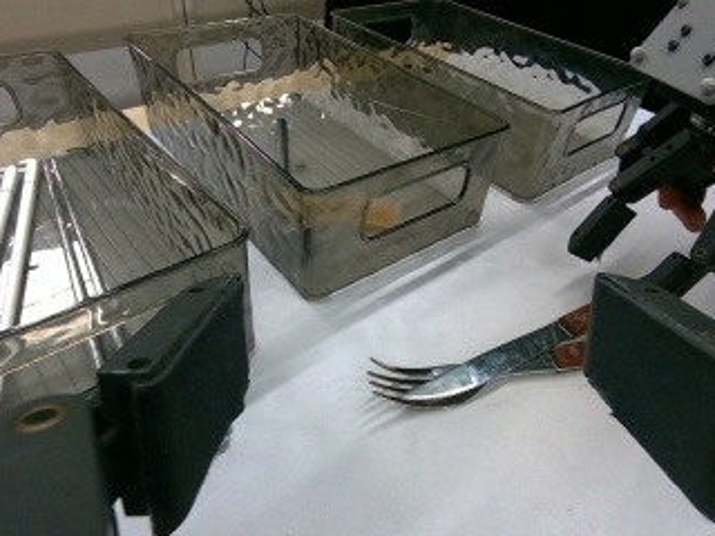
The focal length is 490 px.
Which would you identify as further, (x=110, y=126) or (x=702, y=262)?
(x=110, y=126)

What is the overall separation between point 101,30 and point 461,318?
2.996ft

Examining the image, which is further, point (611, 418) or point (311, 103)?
point (311, 103)

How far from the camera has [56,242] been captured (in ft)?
0.998

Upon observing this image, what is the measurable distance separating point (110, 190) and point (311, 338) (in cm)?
19.5

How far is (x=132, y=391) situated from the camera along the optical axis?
0.210 ft

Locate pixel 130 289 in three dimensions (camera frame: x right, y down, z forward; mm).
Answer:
(-82, 8, 178)

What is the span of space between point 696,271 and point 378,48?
314mm

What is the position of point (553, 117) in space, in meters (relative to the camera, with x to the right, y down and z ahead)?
(0.135, -0.104, 0.327)

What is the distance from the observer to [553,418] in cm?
23.3

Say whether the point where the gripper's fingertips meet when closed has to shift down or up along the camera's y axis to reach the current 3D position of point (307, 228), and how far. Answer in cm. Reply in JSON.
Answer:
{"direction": "up", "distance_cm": 2.7}

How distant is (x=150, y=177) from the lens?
0.283 metres

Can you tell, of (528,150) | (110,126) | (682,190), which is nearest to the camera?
(682,190)

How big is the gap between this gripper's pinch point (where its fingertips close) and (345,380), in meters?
0.142

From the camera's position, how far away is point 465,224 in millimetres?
337

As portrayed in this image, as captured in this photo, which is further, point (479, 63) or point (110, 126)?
point (479, 63)

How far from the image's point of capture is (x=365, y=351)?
25.8cm

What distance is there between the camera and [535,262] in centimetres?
32.1

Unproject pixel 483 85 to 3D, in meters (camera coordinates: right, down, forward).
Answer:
(0.095, -0.136, 0.358)

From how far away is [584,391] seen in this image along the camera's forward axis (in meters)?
0.245

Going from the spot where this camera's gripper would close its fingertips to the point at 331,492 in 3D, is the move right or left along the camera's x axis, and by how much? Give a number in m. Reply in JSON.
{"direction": "left", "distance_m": 0.025}

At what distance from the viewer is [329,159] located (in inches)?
15.85

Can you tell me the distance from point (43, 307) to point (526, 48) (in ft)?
1.538

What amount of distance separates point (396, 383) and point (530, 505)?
0.265 feet

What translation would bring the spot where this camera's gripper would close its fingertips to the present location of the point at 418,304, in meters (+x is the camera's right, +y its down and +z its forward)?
(0.022, 0.014, 0.173)

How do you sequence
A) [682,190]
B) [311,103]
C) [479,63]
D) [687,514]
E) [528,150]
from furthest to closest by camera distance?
[479,63] → [311,103] → [528,150] → [682,190] → [687,514]

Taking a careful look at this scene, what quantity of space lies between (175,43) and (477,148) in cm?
27.1
